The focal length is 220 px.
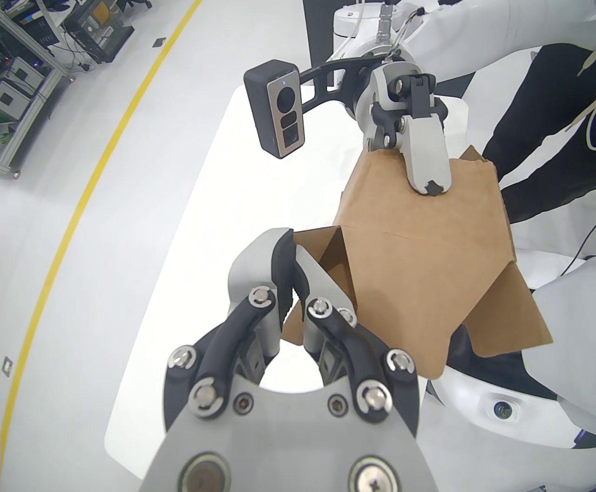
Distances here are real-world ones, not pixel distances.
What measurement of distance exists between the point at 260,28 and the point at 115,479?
3161 millimetres

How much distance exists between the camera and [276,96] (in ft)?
0.536

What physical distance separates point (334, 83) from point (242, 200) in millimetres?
351

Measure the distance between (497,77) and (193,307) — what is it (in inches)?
78.10

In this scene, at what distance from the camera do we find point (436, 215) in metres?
0.117

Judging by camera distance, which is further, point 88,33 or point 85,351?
point 88,33

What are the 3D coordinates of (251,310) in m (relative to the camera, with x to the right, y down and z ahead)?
(-0.015, 0.024, 0.087)

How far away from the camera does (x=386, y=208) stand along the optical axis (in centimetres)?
12.5

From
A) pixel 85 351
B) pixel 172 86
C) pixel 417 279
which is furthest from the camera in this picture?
pixel 172 86

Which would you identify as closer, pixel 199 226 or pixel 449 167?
pixel 449 167

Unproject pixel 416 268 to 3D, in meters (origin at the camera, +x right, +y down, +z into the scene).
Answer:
(0.062, 0.010, 0.109)

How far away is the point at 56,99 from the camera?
1975 millimetres

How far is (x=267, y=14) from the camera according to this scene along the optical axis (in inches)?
65.79

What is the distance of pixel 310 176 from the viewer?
1.664ft

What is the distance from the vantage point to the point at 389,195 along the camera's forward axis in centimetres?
12.8

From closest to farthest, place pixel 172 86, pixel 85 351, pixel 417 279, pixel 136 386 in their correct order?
pixel 417 279
pixel 136 386
pixel 85 351
pixel 172 86

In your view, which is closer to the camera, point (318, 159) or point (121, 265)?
point (318, 159)

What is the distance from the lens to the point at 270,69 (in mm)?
157

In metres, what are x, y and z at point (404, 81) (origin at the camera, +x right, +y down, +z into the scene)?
(0.071, -0.105, 0.133)

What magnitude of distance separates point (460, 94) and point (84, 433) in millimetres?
2731

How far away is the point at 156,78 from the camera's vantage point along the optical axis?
1.725 m

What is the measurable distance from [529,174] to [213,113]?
1900 mm

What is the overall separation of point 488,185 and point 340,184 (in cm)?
38.2
